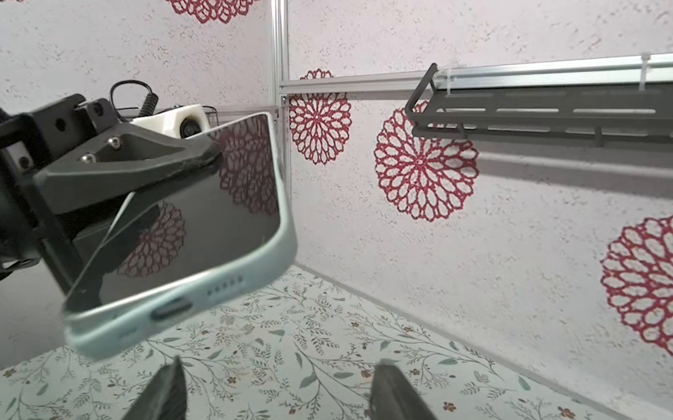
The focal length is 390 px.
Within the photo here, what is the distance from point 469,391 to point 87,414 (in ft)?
1.731

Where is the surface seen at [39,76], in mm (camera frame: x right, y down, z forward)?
(-507, -212, 571)

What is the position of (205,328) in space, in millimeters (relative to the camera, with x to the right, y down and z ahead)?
(-247, 202, 706)

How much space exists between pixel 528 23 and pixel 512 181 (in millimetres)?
219

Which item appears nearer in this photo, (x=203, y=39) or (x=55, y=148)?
(x=55, y=148)

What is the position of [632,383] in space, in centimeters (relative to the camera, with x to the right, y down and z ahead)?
(39.3, 21.5, 61.6)

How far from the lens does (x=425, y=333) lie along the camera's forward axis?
0.728m

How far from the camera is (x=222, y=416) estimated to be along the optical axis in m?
0.519

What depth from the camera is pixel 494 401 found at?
585mm

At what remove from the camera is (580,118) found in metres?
0.507

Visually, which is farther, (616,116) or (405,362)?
(405,362)

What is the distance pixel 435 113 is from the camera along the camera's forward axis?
604mm

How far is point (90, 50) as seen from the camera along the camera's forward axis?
0.619 meters

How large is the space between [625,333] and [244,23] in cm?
85.3

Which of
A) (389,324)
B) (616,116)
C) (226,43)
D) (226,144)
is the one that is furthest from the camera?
(226,43)

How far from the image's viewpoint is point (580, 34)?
0.553 meters

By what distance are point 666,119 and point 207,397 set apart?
0.627 meters

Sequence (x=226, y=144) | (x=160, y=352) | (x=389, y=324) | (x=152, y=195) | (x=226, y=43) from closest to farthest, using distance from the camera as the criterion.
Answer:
(x=152, y=195)
(x=226, y=144)
(x=160, y=352)
(x=389, y=324)
(x=226, y=43)

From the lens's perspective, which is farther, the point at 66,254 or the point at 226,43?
the point at 226,43

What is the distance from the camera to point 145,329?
0.100m

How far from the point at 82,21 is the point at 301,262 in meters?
0.710

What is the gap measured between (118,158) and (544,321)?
2.197 feet

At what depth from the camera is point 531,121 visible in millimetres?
544
